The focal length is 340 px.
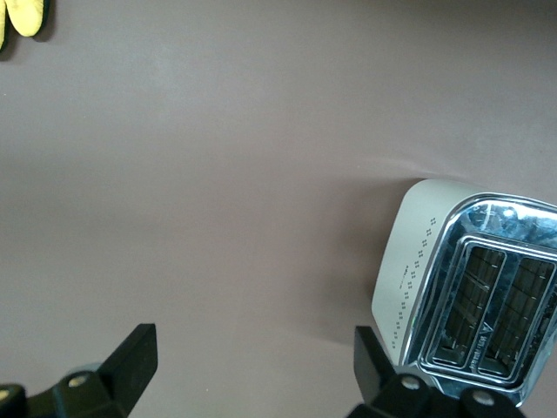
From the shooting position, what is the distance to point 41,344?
0.597 meters

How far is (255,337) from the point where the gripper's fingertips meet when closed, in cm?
43.9

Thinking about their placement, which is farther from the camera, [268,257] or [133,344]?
[268,257]

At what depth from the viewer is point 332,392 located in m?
0.584

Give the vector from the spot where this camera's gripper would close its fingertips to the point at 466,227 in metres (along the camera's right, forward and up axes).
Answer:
(0.200, 0.178, 0.042)

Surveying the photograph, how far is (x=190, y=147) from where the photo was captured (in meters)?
0.520

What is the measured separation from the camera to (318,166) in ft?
1.687

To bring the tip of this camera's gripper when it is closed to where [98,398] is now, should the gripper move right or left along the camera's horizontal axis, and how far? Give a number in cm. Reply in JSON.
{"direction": "left", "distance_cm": 4.4}

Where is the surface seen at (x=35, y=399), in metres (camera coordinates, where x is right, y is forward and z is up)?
(-0.076, 0.104, -0.059)

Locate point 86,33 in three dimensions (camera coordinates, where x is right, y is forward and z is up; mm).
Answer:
(-290, 498, 264)

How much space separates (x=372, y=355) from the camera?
0.394ft

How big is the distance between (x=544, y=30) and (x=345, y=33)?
0.895 ft

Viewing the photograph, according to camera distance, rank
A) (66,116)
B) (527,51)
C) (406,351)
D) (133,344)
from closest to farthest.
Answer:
1. (133,344)
2. (406,351)
3. (527,51)
4. (66,116)

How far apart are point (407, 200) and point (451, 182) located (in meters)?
0.064

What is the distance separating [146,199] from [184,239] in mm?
87

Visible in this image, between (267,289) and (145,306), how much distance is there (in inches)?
8.37

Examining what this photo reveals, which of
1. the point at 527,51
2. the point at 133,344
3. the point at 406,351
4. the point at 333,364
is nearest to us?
the point at 133,344

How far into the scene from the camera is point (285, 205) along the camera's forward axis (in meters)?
0.528

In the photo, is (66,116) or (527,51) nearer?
(527,51)

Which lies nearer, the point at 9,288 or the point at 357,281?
the point at 357,281

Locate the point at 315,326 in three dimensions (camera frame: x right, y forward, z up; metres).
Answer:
(0.058, 0.563, -0.195)

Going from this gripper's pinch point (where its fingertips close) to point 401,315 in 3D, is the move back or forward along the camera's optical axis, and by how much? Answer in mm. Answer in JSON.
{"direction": "forward", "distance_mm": 238}

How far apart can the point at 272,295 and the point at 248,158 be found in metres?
0.227

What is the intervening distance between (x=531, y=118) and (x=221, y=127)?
0.456m

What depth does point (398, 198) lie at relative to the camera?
51.7cm

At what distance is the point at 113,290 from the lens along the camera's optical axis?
571 mm

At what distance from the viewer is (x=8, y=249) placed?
0.568 metres
